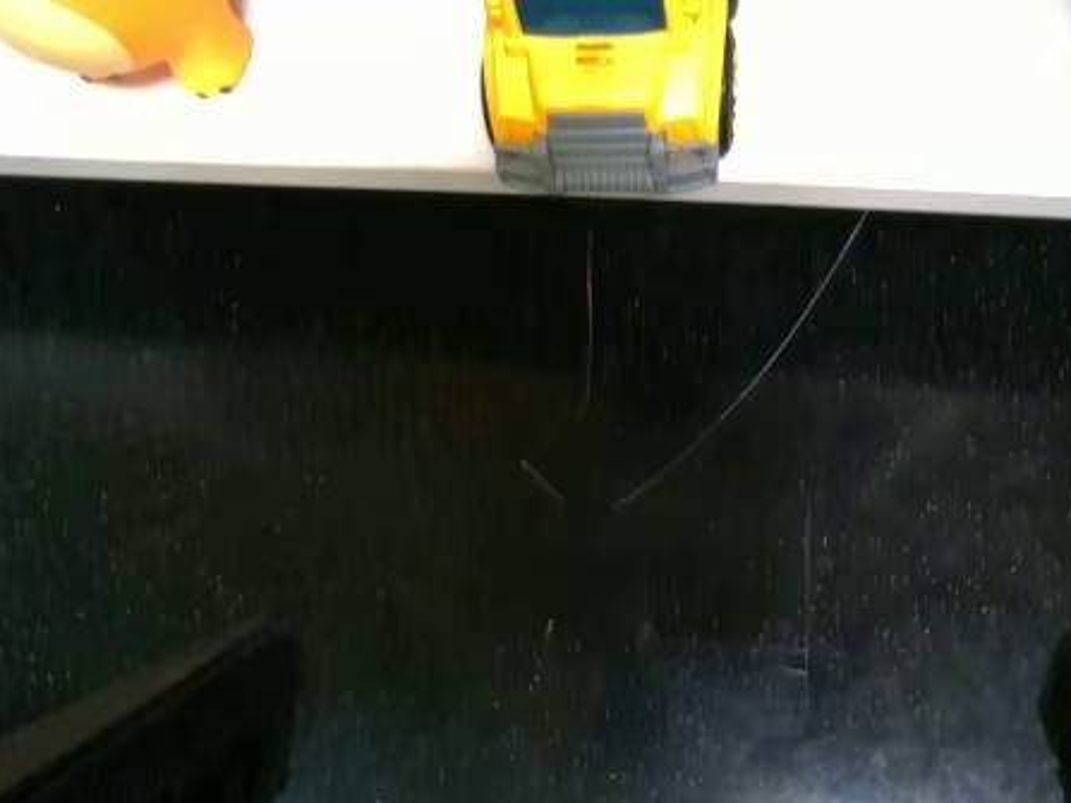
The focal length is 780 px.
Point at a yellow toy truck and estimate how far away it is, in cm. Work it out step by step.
Position in the image: (604, 97)
Edges: (485, 95), (729, 95)
Span in pixels = 729 - 485 = 244 px
Real span: about 5.7 cm
Distance = focal length * real span / span in pixels = 780 * 5.7 / 244 = 18.2 cm
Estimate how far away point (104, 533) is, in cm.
30.0
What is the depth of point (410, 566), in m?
0.286
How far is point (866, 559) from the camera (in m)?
0.272
